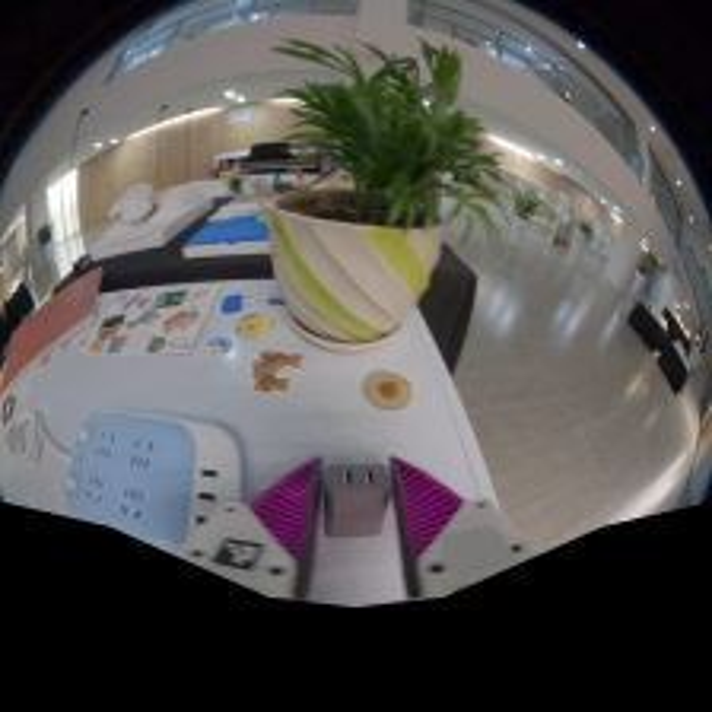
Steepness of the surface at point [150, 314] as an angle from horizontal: 1 deg
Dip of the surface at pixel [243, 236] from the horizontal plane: 2 deg
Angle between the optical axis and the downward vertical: 47 deg
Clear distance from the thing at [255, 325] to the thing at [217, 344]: 1.9 centimeters
